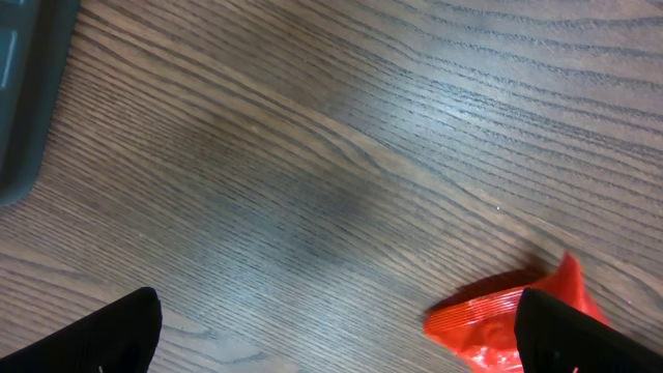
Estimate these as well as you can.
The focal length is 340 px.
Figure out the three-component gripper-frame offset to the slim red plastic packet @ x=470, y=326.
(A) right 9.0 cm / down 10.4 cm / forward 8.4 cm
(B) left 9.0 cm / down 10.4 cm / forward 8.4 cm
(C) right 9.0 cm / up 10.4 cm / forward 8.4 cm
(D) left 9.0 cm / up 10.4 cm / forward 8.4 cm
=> A
